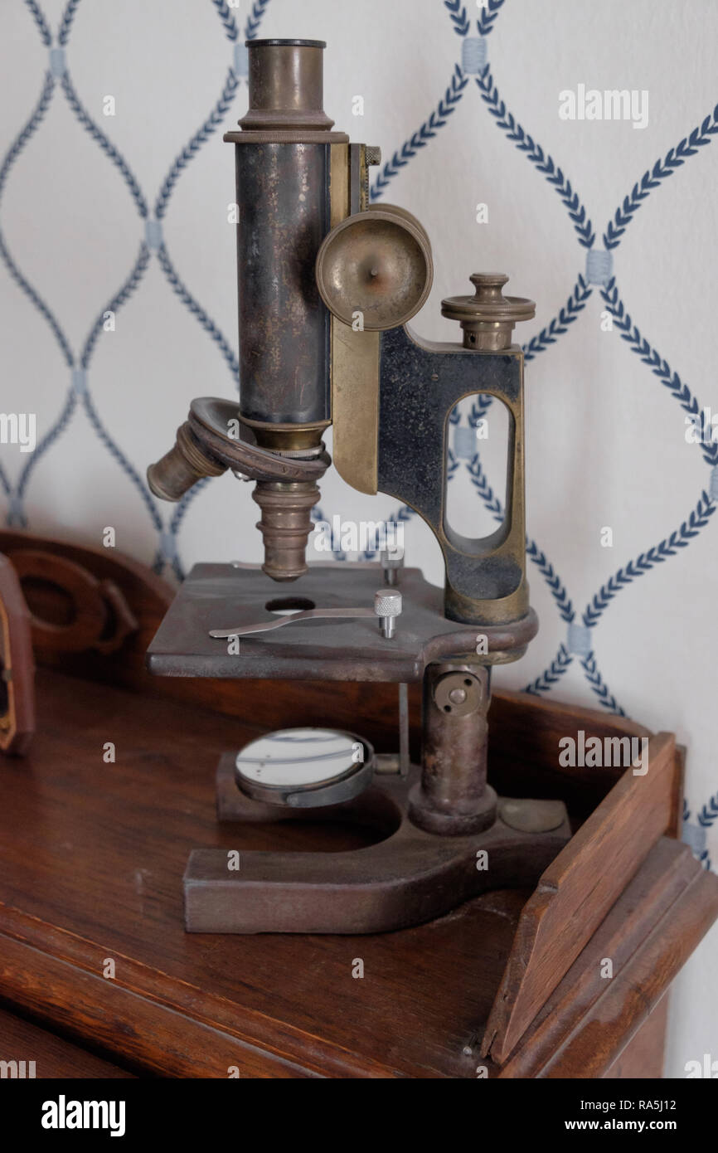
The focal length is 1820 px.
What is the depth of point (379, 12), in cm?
68.4
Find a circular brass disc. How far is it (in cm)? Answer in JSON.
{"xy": [375, 269], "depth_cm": 58.0}
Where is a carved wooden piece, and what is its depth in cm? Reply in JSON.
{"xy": [581, 892], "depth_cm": 59.4}
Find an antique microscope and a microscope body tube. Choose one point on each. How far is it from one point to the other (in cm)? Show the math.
Antique microscope: at (362, 606), depth ≈ 65.1 cm
Microscope body tube: at (281, 285), depth ≈ 59.2 cm
Difference in the image plane ≈ 10.9 cm
Depth difference = 65.1 − 59.2 = 5.9 cm
Total distance = √(difference in the image plane² + depth difference²) = √(10.9² + 5.9²) = 12.4 cm
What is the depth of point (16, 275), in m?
0.813
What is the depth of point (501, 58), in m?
0.665
